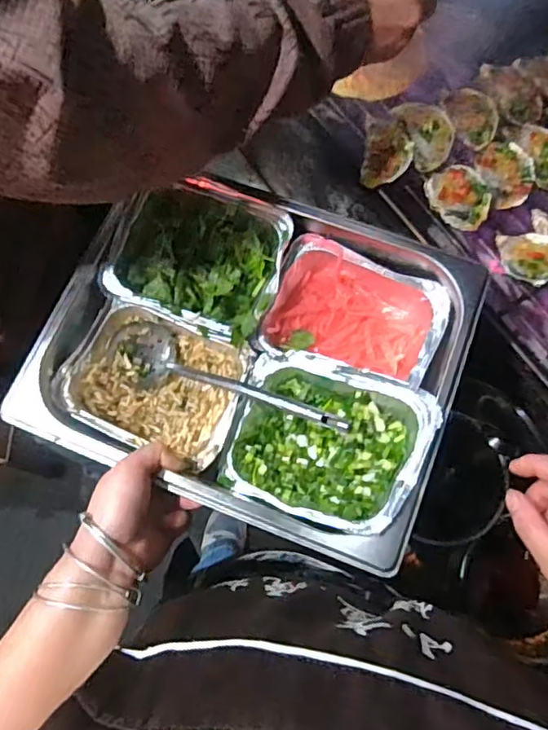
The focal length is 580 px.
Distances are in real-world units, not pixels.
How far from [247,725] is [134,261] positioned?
380 mm

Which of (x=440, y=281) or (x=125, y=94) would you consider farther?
(x=440, y=281)

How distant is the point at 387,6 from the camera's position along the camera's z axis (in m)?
0.451

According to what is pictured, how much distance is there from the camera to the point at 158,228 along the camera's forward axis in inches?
19.99

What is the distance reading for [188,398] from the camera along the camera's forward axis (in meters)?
0.499

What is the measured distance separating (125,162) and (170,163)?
35mm

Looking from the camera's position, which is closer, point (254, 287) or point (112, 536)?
point (112, 536)

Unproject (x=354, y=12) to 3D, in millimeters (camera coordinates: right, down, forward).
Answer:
(60, -266, 435)

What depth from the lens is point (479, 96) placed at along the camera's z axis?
1.981ft

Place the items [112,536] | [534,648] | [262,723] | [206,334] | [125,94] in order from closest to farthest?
1. [262,723]
2. [125,94]
3. [112,536]
4. [206,334]
5. [534,648]

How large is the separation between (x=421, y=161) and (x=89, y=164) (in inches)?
14.09

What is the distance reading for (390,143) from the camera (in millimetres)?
581

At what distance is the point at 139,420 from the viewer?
0.494 m

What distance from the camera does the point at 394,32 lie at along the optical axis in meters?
0.464

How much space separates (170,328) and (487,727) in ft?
1.216

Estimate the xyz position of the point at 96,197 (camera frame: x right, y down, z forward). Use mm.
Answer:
(-120, -114, 392)

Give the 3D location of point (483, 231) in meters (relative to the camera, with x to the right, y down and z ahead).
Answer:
(0.223, -0.142, 0.616)

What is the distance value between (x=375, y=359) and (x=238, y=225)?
0.553ft

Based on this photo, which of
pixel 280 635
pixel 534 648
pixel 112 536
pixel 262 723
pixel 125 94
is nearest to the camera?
pixel 262 723

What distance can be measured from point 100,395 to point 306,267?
215 mm

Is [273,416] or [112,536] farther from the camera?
[273,416]

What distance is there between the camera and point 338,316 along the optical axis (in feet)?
1.703

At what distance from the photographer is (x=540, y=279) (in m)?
0.536
